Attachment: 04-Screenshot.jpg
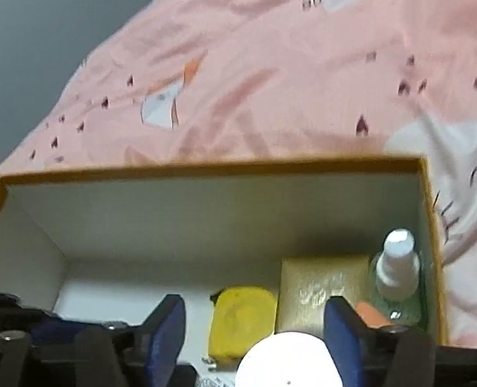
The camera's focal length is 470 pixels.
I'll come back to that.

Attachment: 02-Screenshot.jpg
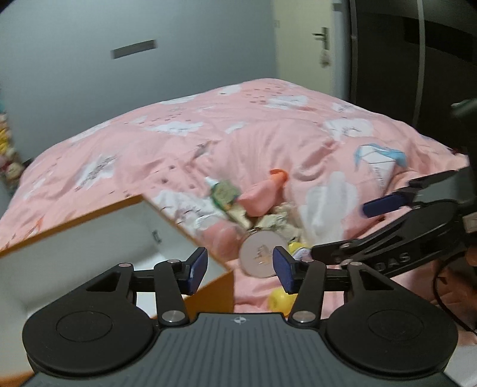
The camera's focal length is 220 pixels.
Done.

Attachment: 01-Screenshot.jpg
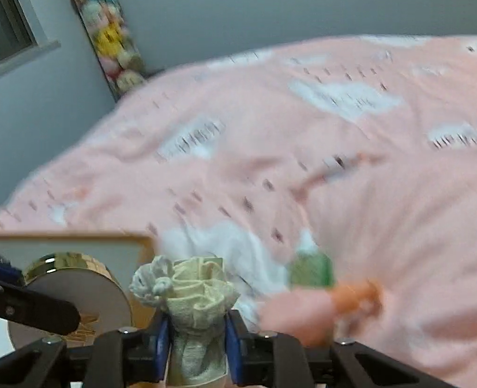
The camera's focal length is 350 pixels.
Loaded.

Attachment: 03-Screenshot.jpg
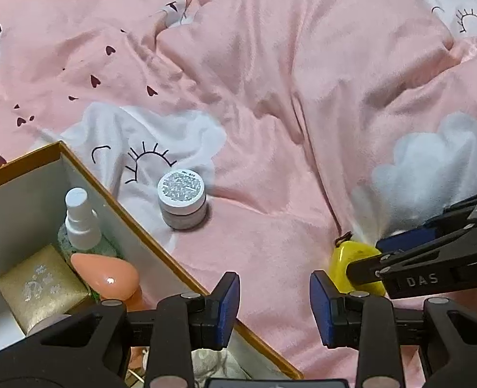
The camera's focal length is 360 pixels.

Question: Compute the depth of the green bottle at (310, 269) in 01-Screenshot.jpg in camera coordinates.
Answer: about 35.4 centimetres

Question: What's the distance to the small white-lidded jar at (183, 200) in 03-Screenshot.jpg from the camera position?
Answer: about 28.8 centimetres

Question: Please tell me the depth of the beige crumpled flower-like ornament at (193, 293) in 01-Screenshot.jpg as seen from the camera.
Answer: about 13.2 centimetres

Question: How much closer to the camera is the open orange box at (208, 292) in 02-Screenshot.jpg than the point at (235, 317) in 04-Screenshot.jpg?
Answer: 12.5 centimetres

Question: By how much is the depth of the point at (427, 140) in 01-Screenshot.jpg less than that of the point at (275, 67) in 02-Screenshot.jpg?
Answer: 185.1 centimetres

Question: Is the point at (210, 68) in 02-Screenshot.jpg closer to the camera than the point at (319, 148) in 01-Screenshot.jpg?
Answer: nope

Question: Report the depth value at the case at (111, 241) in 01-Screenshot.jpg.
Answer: about 36.4 centimetres

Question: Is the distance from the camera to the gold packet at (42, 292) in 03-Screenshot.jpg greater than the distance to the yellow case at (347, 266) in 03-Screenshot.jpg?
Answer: nope

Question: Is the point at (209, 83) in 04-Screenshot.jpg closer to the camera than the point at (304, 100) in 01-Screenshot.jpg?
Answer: yep

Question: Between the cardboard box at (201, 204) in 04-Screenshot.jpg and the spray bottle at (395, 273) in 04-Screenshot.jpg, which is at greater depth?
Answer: the cardboard box

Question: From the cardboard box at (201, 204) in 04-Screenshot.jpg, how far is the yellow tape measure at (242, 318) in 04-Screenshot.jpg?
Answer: about 8.2 centimetres

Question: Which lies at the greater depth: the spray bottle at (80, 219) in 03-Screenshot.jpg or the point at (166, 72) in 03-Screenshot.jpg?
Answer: the point at (166, 72) in 03-Screenshot.jpg

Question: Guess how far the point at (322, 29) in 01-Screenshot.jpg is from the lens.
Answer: about 186.5 centimetres

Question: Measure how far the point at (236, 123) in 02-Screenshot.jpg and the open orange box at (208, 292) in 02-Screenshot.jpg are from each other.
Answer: about 72.9 centimetres

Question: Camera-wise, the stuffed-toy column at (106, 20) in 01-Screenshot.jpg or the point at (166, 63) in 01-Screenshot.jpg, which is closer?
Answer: the stuffed-toy column at (106, 20) in 01-Screenshot.jpg

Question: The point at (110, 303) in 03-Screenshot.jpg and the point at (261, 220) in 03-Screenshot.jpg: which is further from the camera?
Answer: the point at (261, 220) in 03-Screenshot.jpg

